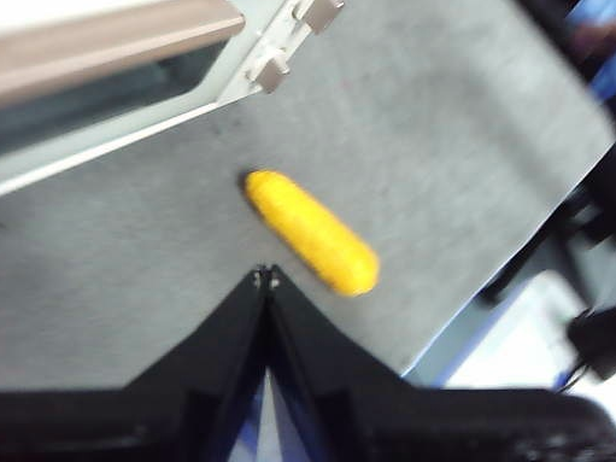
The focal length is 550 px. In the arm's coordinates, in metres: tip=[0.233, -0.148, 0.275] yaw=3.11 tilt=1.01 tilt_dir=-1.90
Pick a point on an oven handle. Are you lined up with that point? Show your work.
Oven handle: at (88, 47)
Spot straight below the gripper: (80, 451)
Offset right in the picture ≈ -0.050 m
Offset up in the picture ≈ 0.120 m
Picture right, in the arm's axes = (cos(yaw), sin(yaw)) = (cos(3.11), sin(3.11)) = (-1.000, 0.032)
Picture up, in the arm's axes = (-sin(yaw), cos(yaw)) = (-0.032, -1.000)
Move = offset right × picture right + offset up × picture up = -0.050 × (-1.000, 0.032) + 0.120 × (-0.032, -1.000) = (0.046, -0.122) m
Goal = tip + move = (0.233, -0.148) + (0.046, -0.122) = (0.279, -0.270) m
Distance to move = √(0.046² + (-0.122)²) = 0.130 m
Lined up (within 0.02 m)? 0.130 ≥ 0.02, so no
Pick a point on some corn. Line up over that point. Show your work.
Corn: at (310, 233)
Spot straight below the gripper: (80, 451)
Offset right in the picture ≈ 0.147 m
Offset up in the picture ≈ 0.161 m
Picture right, in the arm's axes = (cos(yaw), sin(yaw)) = (cos(3.11), sin(3.11)) = (-1.000, 0.032)
Picture up, in the arm's axes = (-sin(yaw), cos(yaw)) = (-0.032, -1.000)
Move = offset right × picture right + offset up × picture up = 0.147 × (-1.000, 0.032) + 0.161 × (-0.032, -1.000) = (-0.152, -0.156) m
Goal = tip + move = (0.233, -0.148) + (-0.152, -0.156) = (0.081, -0.304) m
Distance to move = √((-0.152)² + (-0.156)²) = 0.218 m
Lined up already (within 0.02 m)? 0.218 ≥ 0.02, so no
